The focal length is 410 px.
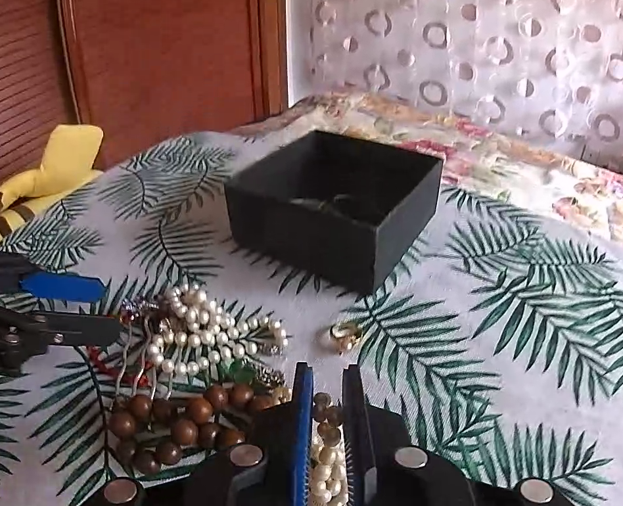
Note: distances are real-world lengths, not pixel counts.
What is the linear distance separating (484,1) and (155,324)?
207.8cm

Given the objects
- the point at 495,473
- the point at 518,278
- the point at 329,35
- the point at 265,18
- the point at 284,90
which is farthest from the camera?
the point at 284,90

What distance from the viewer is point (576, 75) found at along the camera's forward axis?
152.1 cm

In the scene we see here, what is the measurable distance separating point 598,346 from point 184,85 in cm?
122.4

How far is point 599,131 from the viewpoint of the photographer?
1587 mm

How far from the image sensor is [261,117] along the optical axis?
142.4 centimetres

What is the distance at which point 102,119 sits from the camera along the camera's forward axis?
917 millimetres

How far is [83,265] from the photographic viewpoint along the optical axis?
0.32 m

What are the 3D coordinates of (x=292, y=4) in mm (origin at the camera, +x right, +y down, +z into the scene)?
(-128, -1496, 2100)

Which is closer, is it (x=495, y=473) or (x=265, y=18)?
(x=495, y=473)

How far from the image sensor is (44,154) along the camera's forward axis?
59.3cm

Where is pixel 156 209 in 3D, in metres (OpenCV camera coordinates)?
(-0.156, -0.045, 0.388)

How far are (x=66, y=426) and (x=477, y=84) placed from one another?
2164mm

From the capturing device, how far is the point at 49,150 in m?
0.59

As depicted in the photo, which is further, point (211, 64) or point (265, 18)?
point (265, 18)

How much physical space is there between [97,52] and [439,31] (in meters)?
1.66

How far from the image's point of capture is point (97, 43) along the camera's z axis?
32.08 inches
